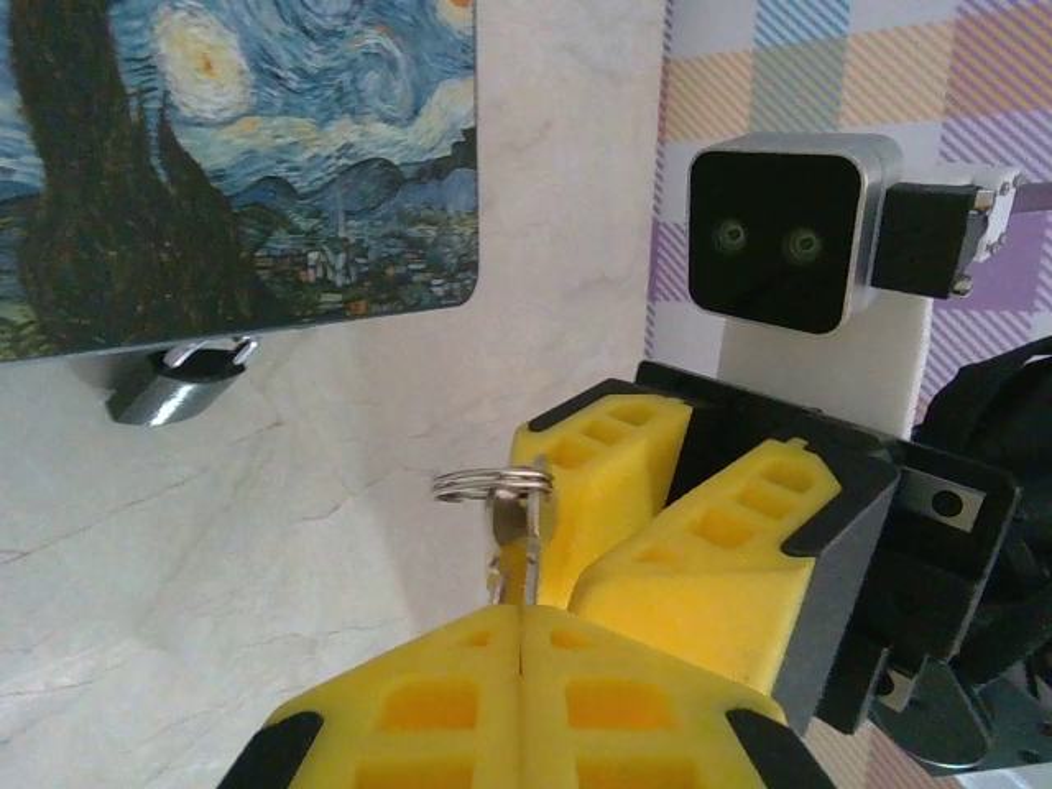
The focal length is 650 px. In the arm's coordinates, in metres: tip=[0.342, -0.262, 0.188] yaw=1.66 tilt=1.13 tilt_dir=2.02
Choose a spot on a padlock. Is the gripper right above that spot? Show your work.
Padlock: pixel (181, 382)
Where the gripper would land: left of the picture
Error right in the picture ~ 0.047 m
Error up in the picture ~ 0.027 m
Picture right, in the arm's axes = (cos(yaw), sin(yaw)) = (cos(1.66), sin(1.66)) = (-0.089, 0.996)
Picture up, in the arm's axes = (-sin(yaw), cos(yaw)) = (-0.996, -0.089)
Move = error right * picture right + error up * picture up = 0.047 * (-0.089, 0.996) + 0.027 * (-0.996, -0.089) = (-0.031, 0.044) m
Goal = tip + move = (0.342, -0.262) + (-0.031, 0.044) = (0.311, -0.218) m
Length of the move = sqrt((-0.031)**2 + 0.044**2) = 0.054 m
Lined up (within 0.02 m)? 0.054 >= 0.02, so no
